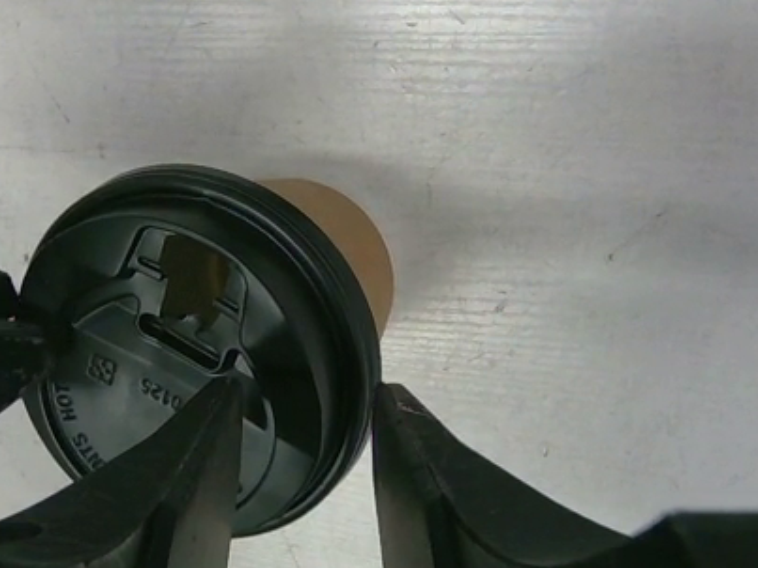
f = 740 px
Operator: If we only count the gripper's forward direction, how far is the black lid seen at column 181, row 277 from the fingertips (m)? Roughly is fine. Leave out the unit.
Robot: 0.02
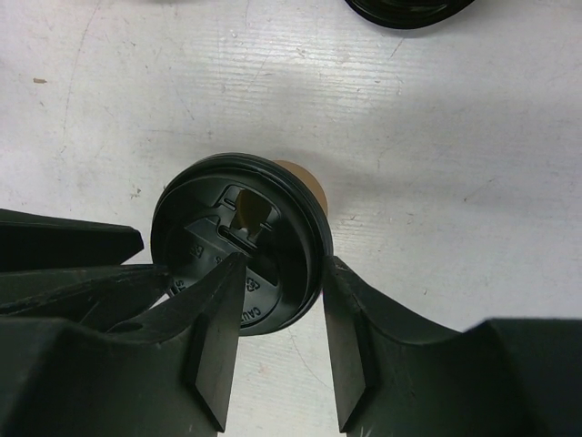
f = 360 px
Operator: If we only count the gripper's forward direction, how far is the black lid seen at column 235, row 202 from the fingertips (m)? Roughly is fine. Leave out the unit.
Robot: 0.02
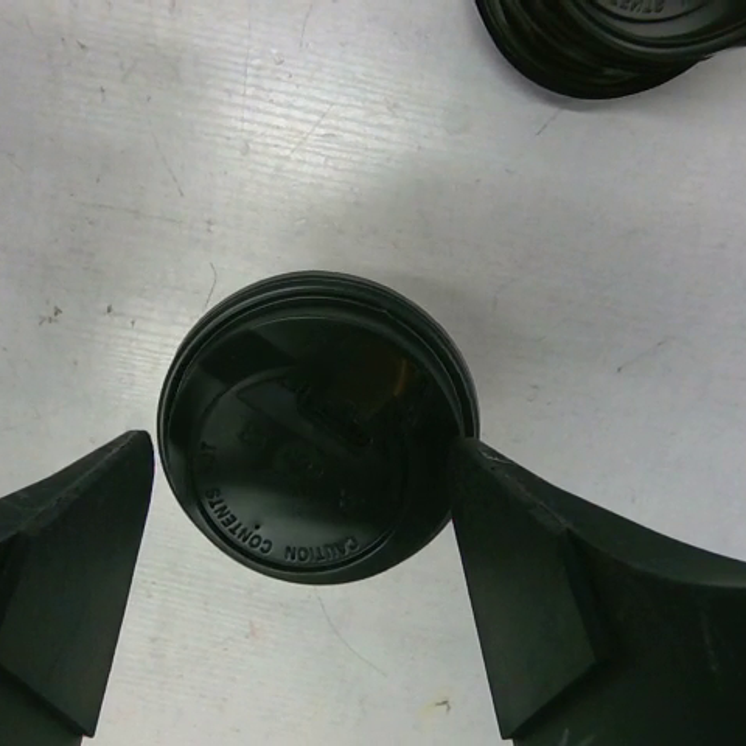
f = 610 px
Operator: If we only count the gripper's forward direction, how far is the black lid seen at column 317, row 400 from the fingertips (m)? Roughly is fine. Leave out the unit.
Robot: 0.01
